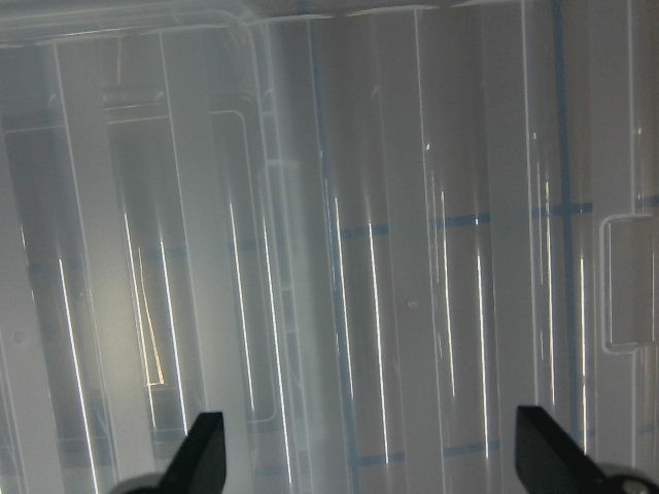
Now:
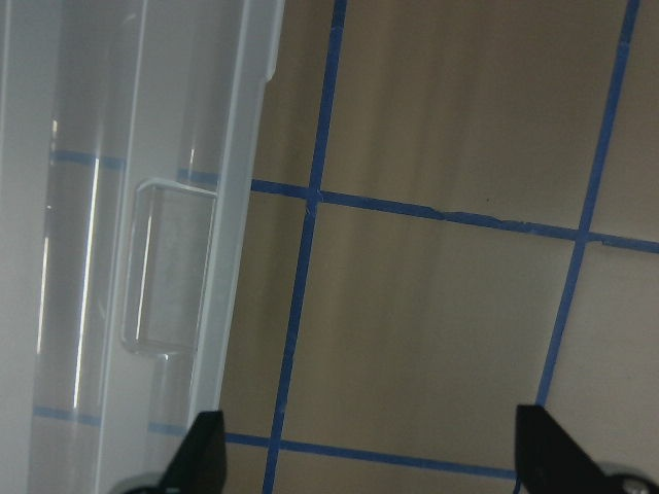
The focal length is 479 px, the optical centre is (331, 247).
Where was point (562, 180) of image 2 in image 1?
out of view
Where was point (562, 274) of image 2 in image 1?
out of view
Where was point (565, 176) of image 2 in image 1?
out of view
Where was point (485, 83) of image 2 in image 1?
out of view
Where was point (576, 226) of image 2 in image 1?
out of view
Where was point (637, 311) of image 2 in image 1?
out of view
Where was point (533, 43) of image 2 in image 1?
out of view
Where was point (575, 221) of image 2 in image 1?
out of view
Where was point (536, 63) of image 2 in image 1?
out of view
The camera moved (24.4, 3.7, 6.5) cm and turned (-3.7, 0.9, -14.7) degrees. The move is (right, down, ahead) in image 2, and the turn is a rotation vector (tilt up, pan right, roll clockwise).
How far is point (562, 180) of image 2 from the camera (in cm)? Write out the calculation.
Match in image 1: out of view, so can't triangulate
Estimated depth ≈ 40.8 cm
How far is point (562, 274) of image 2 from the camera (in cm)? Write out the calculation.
Match in image 1: out of view, so can't triangulate
Estimated depth ≈ 42.4 cm
